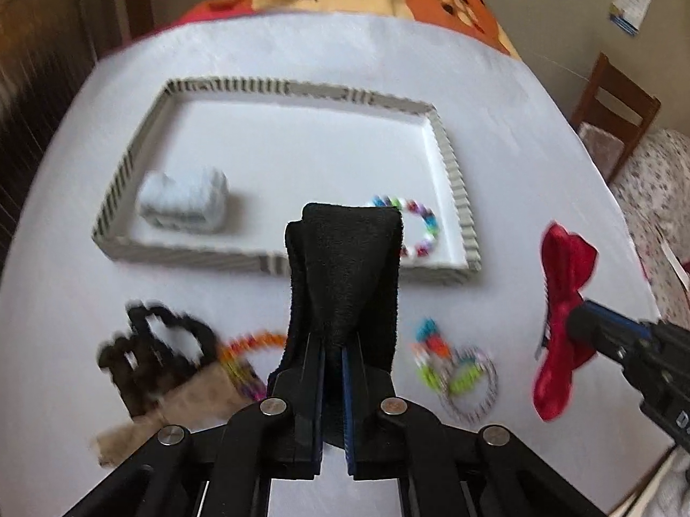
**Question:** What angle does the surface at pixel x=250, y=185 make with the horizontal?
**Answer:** 1 deg.

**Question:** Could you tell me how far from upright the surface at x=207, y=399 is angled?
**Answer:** 83 deg.

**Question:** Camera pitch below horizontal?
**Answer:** 60 deg.

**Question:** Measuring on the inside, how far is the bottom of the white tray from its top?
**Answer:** 34 mm.

